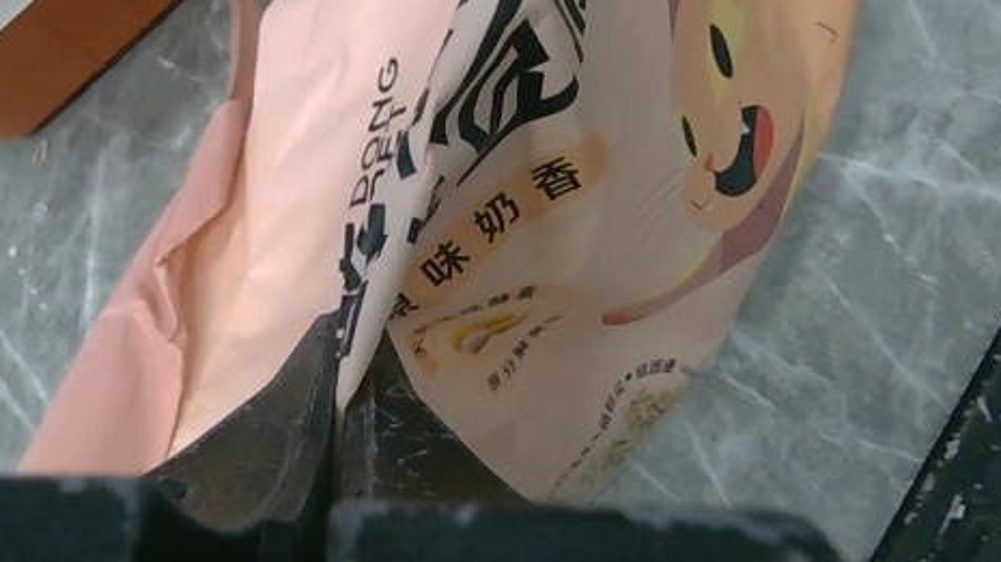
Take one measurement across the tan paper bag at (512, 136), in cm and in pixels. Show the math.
Real size ≈ 13.7 cm
Endpoints: (266, 13), (759, 260)
Apparent size = √((759 − 266)² + (260 − 13)²) = 551 px
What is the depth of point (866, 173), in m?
0.28
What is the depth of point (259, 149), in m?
0.19
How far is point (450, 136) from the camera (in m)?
0.12
